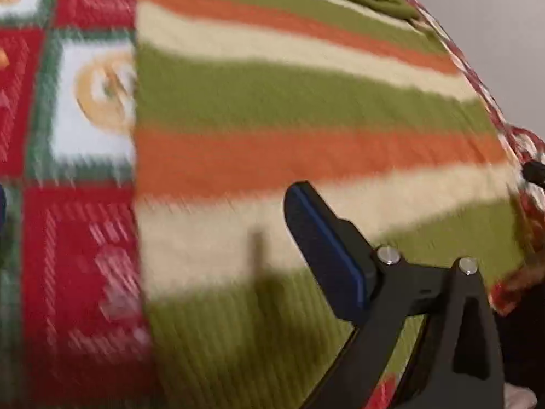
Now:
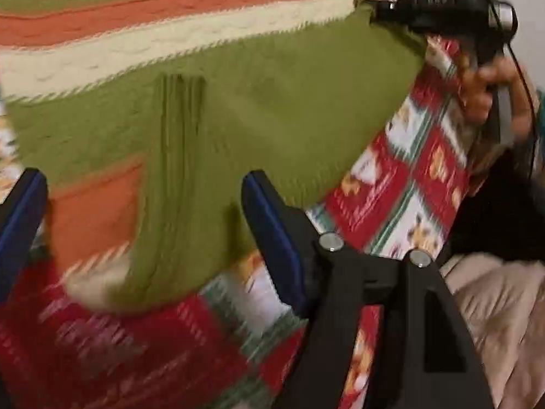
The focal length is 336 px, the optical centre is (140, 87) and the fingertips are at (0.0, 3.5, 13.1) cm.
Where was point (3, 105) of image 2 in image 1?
[134, 47]
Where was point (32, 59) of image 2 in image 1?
[171, 22]
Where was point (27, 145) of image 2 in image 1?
[145, 86]
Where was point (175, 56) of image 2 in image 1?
[296, 67]
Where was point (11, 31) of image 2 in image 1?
out of view
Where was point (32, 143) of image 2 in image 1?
[150, 86]
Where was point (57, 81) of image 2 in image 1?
[188, 46]
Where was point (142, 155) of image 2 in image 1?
[245, 133]
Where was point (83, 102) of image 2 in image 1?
[207, 72]
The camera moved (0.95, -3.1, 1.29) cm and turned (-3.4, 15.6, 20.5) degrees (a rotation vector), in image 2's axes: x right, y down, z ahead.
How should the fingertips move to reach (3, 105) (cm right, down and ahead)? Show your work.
Match in image 1: (134, 47)
Lens distortion: small
Without the rotation = (134, 47) rotated by (3.4, -15.6, -20.5) degrees = (23, 46)
Shift in y = 46 − 105 = -59 px
Pixels from centre = 46 − 87 = -41 px
Depth = (focal length × move down − pixels from centre × move ahead) ÷ shift = (336 × (-3.1) − (-41) × 1.29) ÷ (-59) = (-1041.6 − (-52.89)) ÷ (-59) = -988.71 ÷ (-59) = 16.8 cm
Right of the camera ≈ -7.3 cm
Down from the camera ≈ 0.9 cm
From the fingertips = (right, down, depth) − fingertips = (-7.3, 0.9, 16.8) − (0.0, 3.5, 13.1) = (-7.3, -2.6, 3.7) cm
Between the fingers? no
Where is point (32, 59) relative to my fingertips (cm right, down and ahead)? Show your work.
Match in image 1: (171, 22)
Lens distortion: small
Without the rotation = (171, 22) rotated by (3.4, -15.6, -20.5) degrees = (51, 9)
Shift in y = 9 − 59 = -50 px
Pixels from centre = 9 − 87 = -78 px
Depth = (focal length × move down − pixels from centre × move ahead) ÷ shift = (336 × (-3.1) − (-78) × 1.29) ÷ (-50) = (-1041.6 − (-100.62)) ÷ (-50) = -940.98 ÷ (-50) = 18.8 cm
Right of the camera ≈ -6.3 cm
Down from the camera ≈ -1.6 cm
From the fingertips = (right, down, depth) − fingertips = (-6.3, -1.6, 18.8) − (0.0, 3.5, 13.1) = (-6.3, -5.1, 5.7) cm
Between the fingers? no
